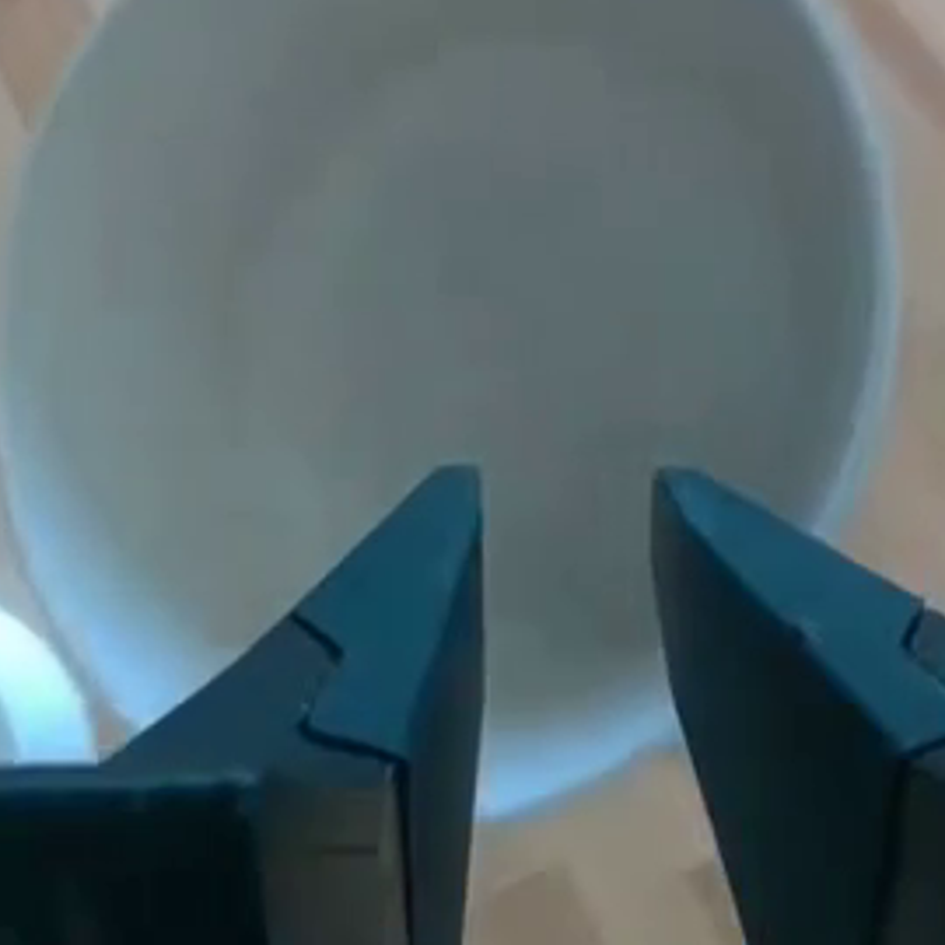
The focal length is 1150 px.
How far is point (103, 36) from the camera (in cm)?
22.1
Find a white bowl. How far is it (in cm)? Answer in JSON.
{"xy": [456, 215], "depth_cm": 25.7}
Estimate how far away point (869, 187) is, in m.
0.20
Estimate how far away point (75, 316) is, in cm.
22.8
